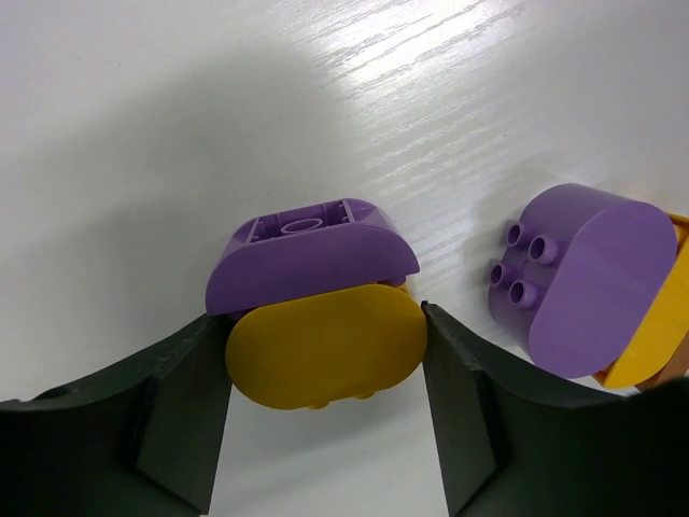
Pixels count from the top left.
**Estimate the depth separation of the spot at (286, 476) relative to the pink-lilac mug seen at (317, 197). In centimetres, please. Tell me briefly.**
I can't see the pink-lilac mug here.

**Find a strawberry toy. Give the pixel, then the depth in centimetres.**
No strawberry toy in view, so I can't say.

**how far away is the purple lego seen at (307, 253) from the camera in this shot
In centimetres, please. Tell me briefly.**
11.6 cm.

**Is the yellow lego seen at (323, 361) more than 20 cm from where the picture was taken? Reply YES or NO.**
NO

